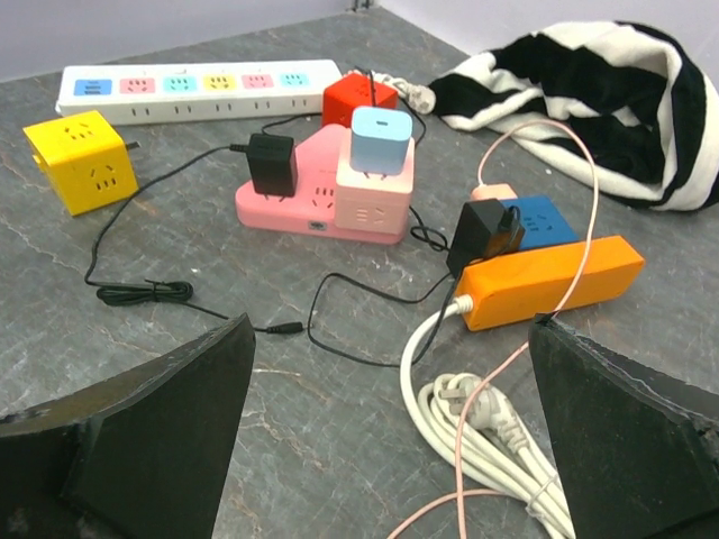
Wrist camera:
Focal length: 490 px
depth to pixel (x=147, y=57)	25 inches
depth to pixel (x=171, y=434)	4 inches
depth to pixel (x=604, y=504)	4 inches
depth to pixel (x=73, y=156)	16 inches
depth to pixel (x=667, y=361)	15 inches
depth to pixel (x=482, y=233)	14 inches
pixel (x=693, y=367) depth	15 inches
